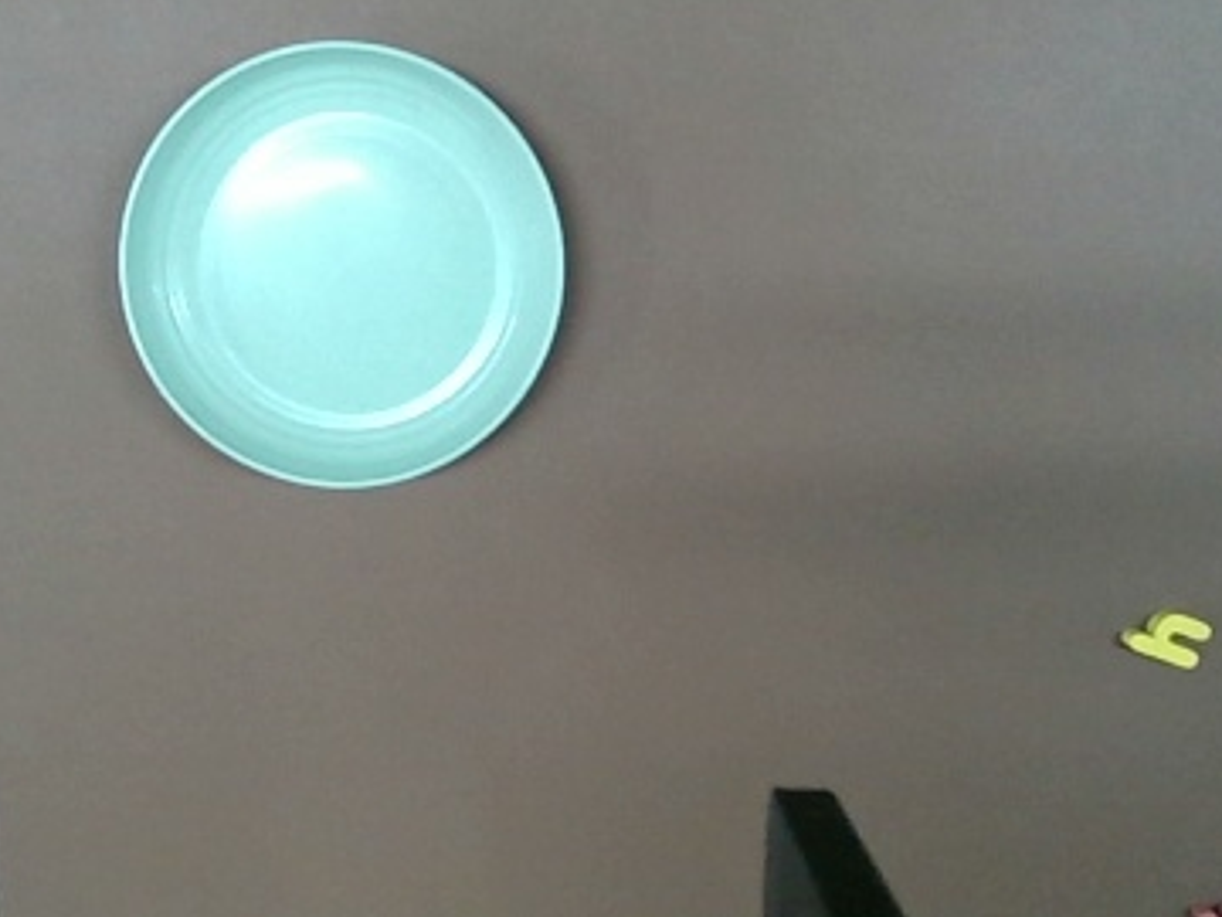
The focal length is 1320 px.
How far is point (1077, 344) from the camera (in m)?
0.608
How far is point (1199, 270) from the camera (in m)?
0.602
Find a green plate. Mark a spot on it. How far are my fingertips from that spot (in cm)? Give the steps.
Where the fingertips would meet: pixel (382, 855), depth ≈ 16.4 cm
Green plate: pixel (347, 263), depth ≈ 60.8 cm
Ahead = object depth - fingertip depth = 60.8 - 16.4 = 44.4 cm
Right of the fingertips ≈ -4.4 cm
Down from the fingertips ≈ -10.6 cm
Total distance = sqrt(ahead^2 + right^2 + down^2) = sqrt(44.4^2 + (-4.4)^2 + (-10.6)^2) = 45.9 cm
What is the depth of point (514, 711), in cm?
64.0
